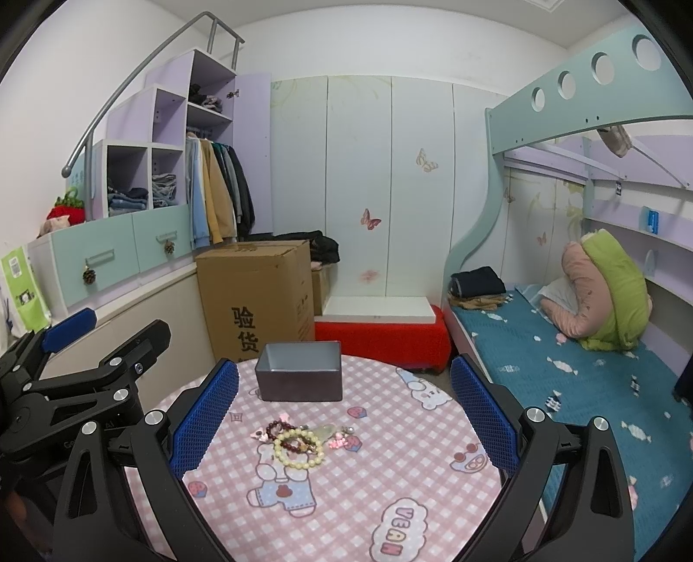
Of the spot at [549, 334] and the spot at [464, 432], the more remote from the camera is the spot at [549, 334].
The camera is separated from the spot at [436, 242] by 1623 millimetres.
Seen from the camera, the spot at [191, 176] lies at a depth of 1077 millimetres.
